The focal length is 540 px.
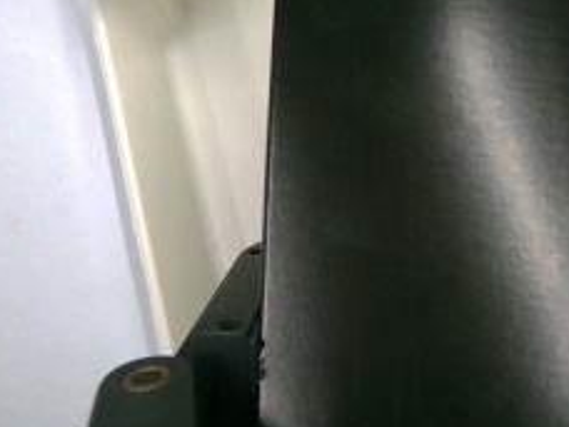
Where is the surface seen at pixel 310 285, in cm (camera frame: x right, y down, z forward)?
(0.4, 1.0, 7.5)

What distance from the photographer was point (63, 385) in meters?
0.210

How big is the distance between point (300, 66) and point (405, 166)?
2.3 cm

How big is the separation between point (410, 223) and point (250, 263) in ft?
0.110

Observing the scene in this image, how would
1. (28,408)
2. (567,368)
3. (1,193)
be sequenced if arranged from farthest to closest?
(1,193)
(28,408)
(567,368)

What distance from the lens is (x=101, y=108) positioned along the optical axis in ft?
0.783

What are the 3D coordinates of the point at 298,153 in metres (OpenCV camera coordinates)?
(0.002, -0.009, 0.081)

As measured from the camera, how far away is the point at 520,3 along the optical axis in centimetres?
8.5

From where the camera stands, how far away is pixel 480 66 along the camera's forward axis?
0.268 feet

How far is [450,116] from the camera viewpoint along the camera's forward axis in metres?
0.080

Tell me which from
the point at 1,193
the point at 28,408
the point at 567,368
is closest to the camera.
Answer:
the point at 567,368

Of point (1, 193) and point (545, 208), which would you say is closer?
point (545, 208)

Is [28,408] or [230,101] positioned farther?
[230,101]

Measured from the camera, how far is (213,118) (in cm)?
23.4

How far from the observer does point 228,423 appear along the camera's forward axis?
0.074m

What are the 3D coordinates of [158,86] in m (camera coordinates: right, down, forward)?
(-0.049, -0.051, 0.231)

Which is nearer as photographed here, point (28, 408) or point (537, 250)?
point (537, 250)

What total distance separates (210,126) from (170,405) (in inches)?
7.08

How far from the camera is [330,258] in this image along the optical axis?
0.075 metres

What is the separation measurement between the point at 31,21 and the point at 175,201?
0.104 meters

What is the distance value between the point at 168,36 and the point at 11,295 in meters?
0.119

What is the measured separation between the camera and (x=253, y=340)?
74mm
